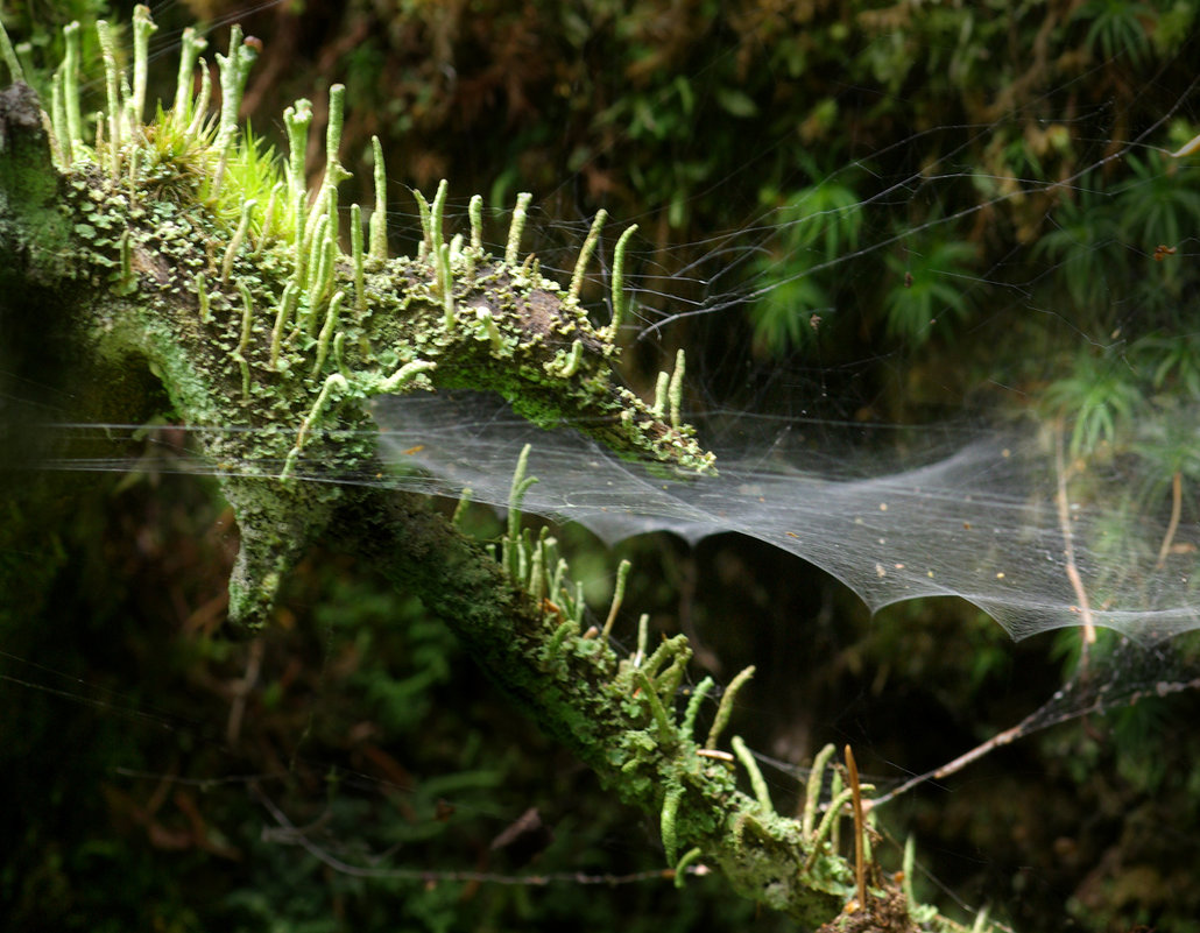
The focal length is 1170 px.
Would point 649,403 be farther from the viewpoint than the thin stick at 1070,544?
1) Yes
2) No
2
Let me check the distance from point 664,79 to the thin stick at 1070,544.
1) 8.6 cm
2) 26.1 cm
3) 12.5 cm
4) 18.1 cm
4
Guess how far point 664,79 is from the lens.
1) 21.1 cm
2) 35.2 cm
2
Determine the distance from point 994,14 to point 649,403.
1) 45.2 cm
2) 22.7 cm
2
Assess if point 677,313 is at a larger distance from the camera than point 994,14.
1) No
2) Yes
1
